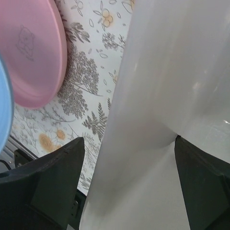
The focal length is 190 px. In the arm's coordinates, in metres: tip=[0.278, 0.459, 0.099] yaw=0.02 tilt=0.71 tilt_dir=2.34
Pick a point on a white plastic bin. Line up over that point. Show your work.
White plastic bin: pixel (193, 72)
Where the gripper would land: (162, 114)
Offset right in the picture: about 0.032 m
Offset up in the picture: about 0.050 m
Picture right, in the arm's axes = (cos(yaw), sin(yaw)) = (cos(0.02), sin(0.02)) = (1.000, 0.020)
Picture up, in the arm's axes = (-sin(yaw), cos(yaw)) = (-0.020, 1.000)
Move = offset right * picture right + offset up * picture up = 0.032 * (1.000, 0.020) + 0.050 * (-0.020, 1.000) = (0.031, 0.051) m
New position = tip + move = (0.278, 0.459) + (0.031, 0.051) = (0.309, 0.510) m
Length of the move = sqrt(0.031^2 + 0.051^2) = 0.060 m
Lined up before moving (within 0.02 m)? 0.060 >= 0.02, so no
